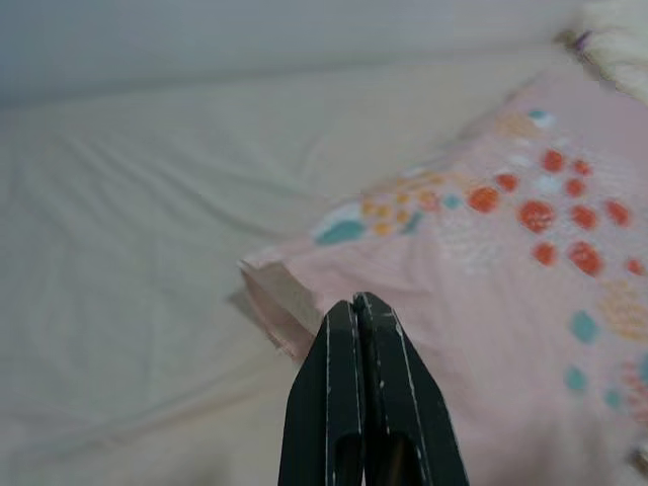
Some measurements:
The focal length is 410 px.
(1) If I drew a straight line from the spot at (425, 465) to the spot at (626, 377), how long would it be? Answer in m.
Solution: approx 0.390m
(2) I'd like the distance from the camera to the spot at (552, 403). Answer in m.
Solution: Roughly 0.334m.
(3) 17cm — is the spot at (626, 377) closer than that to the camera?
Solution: no
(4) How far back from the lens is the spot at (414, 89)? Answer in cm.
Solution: 82.7cm or so.
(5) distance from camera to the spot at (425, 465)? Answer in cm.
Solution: Its depth is about 6.3cm.
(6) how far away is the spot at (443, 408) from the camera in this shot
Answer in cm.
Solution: Around 7.1cm.
